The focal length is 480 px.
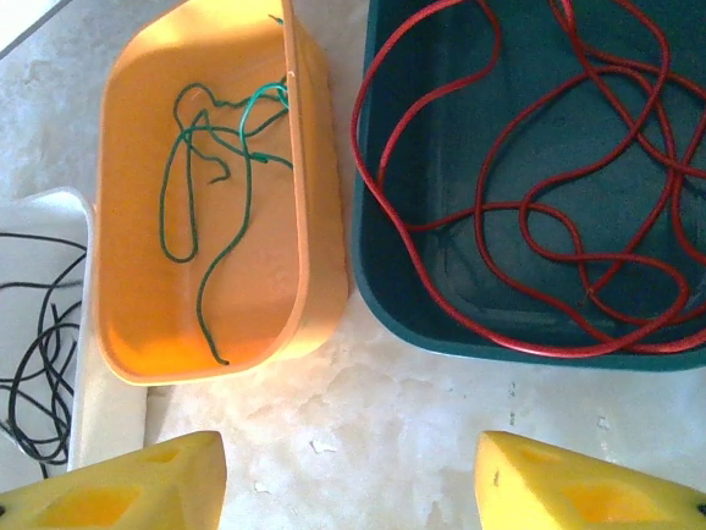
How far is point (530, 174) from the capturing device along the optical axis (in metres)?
0.249

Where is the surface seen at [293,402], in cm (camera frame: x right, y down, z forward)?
(-3.7, 8.5, 29.6)

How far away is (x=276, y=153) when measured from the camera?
0.332 m

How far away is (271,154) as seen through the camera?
33.4 cm

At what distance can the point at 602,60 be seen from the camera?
0.794 feet

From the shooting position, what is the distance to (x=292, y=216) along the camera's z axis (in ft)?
1.040

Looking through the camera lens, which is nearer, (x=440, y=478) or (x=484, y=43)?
(x=440, y=478)

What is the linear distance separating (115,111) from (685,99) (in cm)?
34.2

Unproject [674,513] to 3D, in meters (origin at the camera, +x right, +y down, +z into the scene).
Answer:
(0.042, 0.032, 0.062)

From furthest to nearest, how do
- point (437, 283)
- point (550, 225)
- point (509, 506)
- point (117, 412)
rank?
1. point (117, 412)
2. point (437, 283)
3. point (550, 225)
4. point (509, 506)

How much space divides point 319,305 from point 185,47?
0.739 ft

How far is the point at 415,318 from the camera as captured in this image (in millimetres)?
221

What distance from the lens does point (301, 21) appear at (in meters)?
0.350

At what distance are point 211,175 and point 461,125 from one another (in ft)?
0.613

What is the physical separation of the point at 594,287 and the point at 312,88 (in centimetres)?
18.5

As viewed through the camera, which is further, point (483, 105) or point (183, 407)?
point (183, 407)

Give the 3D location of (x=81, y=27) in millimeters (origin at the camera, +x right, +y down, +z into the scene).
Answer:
(-282, -247, 494)

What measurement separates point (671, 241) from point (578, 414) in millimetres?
89

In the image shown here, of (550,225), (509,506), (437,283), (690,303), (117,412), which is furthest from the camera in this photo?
(117,412)

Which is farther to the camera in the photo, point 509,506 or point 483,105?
point 483,105

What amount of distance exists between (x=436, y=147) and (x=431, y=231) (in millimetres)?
49

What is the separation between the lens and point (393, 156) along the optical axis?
0.244m

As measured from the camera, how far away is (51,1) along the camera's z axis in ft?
1.734
